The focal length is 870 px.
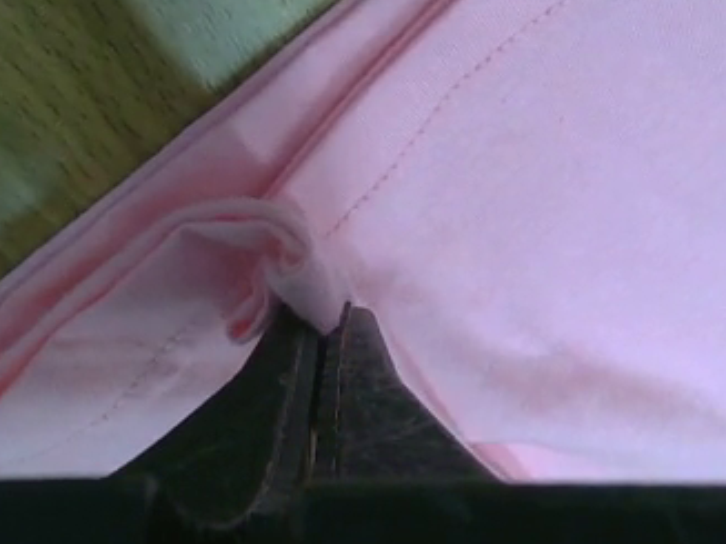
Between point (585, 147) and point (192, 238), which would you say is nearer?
point (192, 238)

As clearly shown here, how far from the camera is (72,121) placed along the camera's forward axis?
0.133 m

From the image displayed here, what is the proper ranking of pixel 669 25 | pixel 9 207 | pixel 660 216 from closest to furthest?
pixel 9 207
pixel 669 25
pixel 660 216

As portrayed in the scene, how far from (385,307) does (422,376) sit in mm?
23

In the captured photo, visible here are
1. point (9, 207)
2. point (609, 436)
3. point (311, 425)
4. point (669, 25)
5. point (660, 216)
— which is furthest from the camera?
point (609, 436)

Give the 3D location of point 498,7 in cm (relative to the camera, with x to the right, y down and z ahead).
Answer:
(2.3, -4.5, 14.5)

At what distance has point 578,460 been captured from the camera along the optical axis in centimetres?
22.9

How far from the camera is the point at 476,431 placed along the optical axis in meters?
0.207

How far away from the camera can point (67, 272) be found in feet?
0.478

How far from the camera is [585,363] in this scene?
211 mm

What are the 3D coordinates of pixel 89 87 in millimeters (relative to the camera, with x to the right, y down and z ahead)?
(-42, -28, 131)

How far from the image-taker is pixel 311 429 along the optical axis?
3.70 inches

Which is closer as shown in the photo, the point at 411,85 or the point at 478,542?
the point at 478,542

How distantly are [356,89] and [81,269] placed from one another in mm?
56

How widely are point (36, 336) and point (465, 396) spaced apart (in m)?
0.096

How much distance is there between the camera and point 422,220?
16.8 centimetres

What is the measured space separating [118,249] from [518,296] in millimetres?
87

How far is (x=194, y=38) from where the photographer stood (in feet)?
0.434

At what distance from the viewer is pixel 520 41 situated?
151 mm

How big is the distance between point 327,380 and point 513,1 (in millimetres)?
77

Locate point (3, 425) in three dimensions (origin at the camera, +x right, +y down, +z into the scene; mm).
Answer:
(-63, 27, 154)
